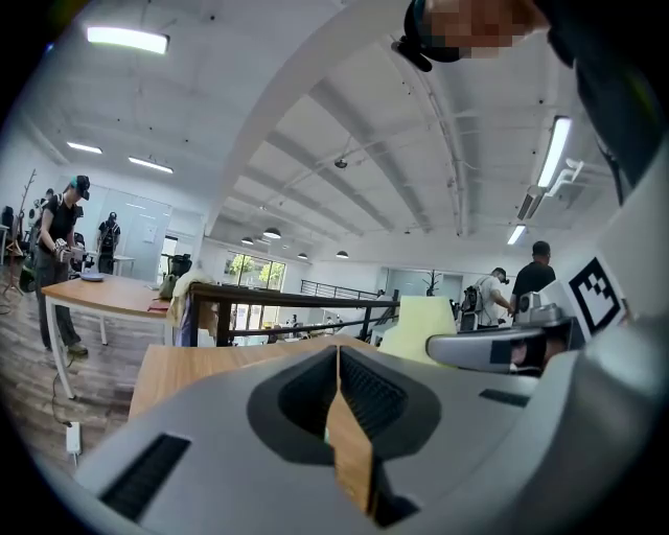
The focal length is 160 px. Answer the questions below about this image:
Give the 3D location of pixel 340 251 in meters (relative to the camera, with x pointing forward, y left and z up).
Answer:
(6.087, -0.213, 0.645)

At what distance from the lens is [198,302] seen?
0.594 m

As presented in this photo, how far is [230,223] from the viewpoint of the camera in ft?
18.016

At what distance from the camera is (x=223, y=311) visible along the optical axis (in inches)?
26.66

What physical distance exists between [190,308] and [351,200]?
4.265m

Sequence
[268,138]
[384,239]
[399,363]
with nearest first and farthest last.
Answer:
1. [399,363]
2. [268,138]
3. [384,239]

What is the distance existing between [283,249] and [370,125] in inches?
205.21

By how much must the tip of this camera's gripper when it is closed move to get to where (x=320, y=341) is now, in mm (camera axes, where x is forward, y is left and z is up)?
(836, 100, -416)

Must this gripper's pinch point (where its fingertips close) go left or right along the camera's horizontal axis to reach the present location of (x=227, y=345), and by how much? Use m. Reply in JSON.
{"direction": "left", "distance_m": 0.572}

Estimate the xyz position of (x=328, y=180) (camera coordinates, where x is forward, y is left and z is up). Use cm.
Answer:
(346.7, 14.5, 209.9)

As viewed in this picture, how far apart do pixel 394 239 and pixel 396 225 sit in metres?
0.551

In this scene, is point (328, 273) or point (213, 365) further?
point (328, 273)

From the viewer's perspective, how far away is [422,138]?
6.195ft

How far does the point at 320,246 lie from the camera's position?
6.665 metres

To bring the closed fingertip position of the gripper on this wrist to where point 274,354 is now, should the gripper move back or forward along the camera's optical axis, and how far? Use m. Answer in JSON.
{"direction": "forward", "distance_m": 0.541}

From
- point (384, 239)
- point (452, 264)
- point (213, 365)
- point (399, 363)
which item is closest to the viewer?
point (399, 363)

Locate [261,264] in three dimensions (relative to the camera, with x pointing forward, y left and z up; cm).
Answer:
(582.4, 285.7, 11.3)

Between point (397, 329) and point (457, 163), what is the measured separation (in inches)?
122.71

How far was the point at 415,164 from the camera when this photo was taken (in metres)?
2.522

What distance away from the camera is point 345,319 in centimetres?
641.5

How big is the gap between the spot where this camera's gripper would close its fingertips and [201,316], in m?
0.919

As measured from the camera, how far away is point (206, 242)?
494.6 cm

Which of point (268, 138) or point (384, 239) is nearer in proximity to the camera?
point (268, 138)

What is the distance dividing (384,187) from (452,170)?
177.9 cm

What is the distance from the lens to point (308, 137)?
7.971 feet

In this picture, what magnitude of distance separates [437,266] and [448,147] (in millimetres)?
3921
